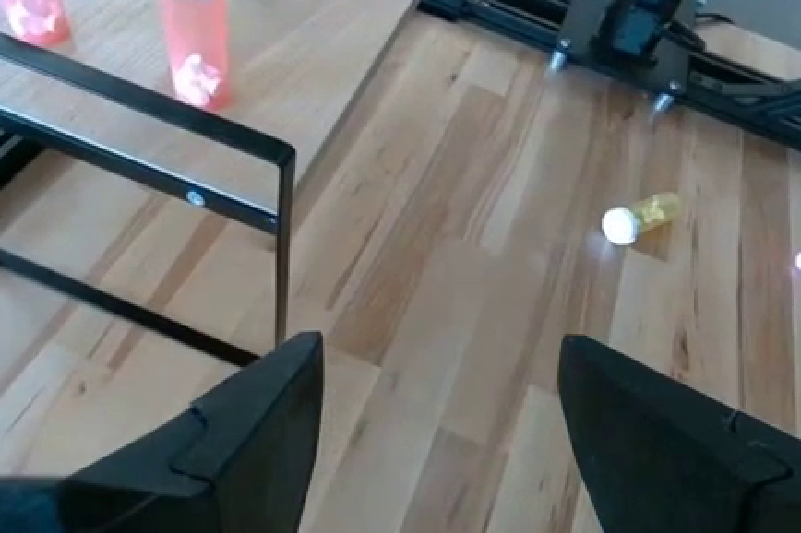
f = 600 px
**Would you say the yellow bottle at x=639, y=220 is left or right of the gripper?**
right

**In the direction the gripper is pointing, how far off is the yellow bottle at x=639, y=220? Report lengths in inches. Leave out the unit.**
13.1

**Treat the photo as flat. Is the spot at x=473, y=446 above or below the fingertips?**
below

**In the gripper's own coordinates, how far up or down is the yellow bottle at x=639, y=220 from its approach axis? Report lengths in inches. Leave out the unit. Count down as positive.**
2.7

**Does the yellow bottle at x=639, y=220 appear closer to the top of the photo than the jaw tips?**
yes

